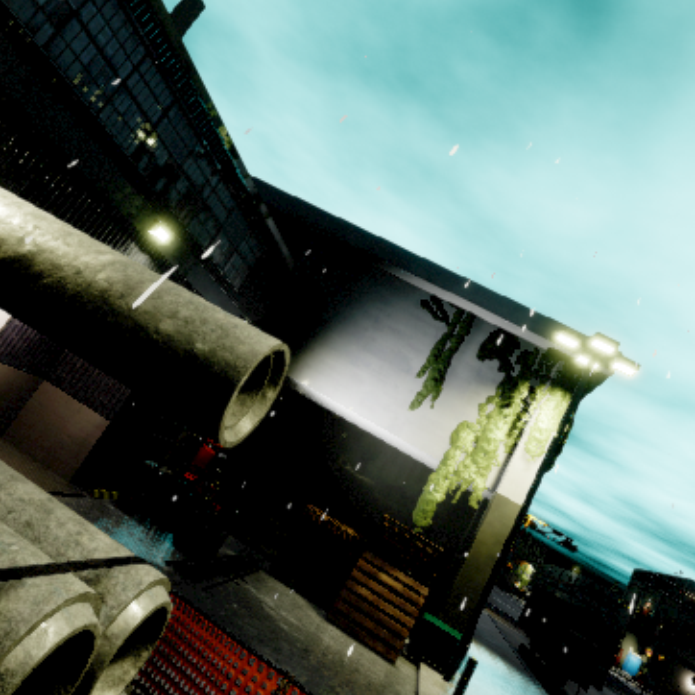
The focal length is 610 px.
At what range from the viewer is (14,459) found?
13301 mm

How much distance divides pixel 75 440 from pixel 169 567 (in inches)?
147

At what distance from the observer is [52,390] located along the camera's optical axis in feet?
48.0

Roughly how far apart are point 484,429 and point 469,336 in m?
3.18

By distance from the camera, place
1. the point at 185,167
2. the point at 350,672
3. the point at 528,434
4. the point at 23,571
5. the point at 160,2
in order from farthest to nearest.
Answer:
the point at 528,434
the point at 350,672
the point at 185,167
the point at 160,2
the point at 23,571

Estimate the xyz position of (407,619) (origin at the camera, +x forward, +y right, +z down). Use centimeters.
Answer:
(1615, 156, 671)

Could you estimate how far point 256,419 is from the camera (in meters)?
6.13

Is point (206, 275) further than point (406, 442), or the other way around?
point (406, 442)

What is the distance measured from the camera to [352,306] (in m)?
22.0

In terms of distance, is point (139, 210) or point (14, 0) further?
point (139, 210)

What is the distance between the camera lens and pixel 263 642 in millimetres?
11685

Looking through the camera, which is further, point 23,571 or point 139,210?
point 139,210

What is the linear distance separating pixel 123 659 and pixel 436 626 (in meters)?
13.8

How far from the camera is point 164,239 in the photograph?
1219 centimetres

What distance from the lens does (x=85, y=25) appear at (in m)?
8.50

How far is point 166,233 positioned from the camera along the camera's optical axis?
1215 centimetres

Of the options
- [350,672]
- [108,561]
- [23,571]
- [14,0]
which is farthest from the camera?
[350,672]

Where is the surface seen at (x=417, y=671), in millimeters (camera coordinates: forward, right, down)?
(16366, 1813, 8046)

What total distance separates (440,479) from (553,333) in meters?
5.95

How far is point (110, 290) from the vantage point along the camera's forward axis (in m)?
5.64

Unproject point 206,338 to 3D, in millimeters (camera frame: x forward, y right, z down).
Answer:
(5411, -1215, -103)

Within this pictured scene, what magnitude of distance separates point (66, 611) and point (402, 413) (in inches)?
689

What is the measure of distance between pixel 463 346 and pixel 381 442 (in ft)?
18.9
